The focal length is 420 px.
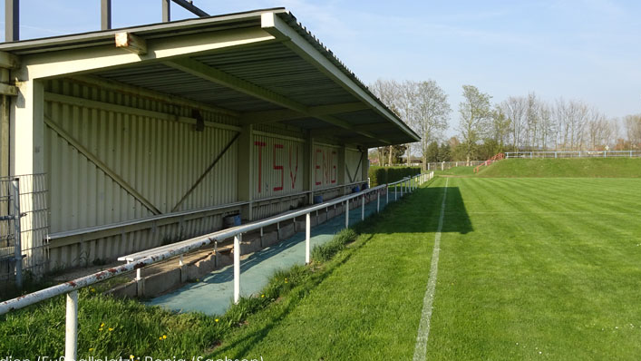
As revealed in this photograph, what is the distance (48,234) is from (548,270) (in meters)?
7.32

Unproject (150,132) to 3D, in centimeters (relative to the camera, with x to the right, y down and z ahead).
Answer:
(-315, -89, 787)

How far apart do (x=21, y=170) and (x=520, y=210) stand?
46.8 feet

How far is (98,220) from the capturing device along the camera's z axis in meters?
6.81

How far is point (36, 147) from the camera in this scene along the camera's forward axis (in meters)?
5.63

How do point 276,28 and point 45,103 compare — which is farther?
point 45,103

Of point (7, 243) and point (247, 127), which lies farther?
point (247, 127)

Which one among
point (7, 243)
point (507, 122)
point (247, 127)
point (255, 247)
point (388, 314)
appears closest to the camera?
point (388, 314)

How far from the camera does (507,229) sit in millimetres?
10700

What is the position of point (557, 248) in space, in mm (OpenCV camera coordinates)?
(4721, 1361, 8106)

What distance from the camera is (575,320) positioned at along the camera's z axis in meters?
4.33

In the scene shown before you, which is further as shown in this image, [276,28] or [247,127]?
[247,127]

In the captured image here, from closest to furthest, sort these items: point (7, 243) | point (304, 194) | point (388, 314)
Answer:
point (388, 314) → point (7, 243) → point (304, 194)

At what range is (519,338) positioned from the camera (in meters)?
3.89

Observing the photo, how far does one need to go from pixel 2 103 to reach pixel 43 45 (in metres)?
0.97

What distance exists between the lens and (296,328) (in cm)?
421

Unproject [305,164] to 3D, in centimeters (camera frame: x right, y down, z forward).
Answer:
(-51, -60, 1549)

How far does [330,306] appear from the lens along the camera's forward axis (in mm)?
4841

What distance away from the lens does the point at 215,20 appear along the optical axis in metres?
4.97

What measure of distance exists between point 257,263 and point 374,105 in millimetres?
5304

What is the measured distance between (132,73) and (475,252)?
22.1 feet

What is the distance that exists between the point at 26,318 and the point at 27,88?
337 centimetres

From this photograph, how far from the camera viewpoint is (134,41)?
5.28 m
